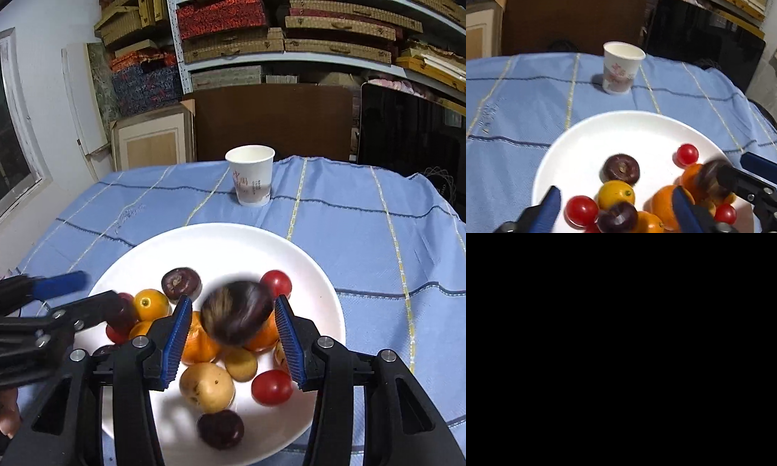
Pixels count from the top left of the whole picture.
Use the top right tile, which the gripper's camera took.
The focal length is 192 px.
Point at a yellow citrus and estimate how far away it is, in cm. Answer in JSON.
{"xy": [616, 195], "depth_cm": 16.6}
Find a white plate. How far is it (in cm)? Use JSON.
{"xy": [568, 150], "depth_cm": 20.5}
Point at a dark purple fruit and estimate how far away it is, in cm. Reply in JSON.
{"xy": [618, 220], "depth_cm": 13.1}
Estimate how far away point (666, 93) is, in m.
0.389
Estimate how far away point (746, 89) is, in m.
1.340
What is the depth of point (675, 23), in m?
0.934
